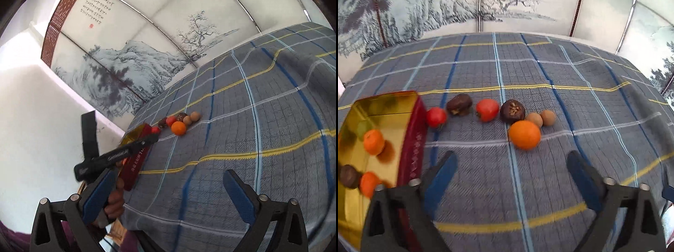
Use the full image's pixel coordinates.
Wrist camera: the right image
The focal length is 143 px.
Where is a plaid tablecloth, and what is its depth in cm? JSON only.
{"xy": [583, 84], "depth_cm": 30.0}
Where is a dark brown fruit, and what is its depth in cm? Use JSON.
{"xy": [513, 111], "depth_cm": 19.9}
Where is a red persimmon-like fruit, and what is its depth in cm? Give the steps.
Location: (487, 109)
Edge pixels: (477, 114), (499, 105)
Apparent size = √((499 - 477)² + (114 - 105)²) = 24 px
True size ≈ 3.3 cm
Depth = focal length × true size / apparent size = 143 × 3.3 / 24 = 19.7 cm
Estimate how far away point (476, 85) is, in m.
0.258
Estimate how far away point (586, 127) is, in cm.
21.5
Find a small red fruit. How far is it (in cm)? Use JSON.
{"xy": [436, 117], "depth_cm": 17.5}
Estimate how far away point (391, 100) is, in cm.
16.9
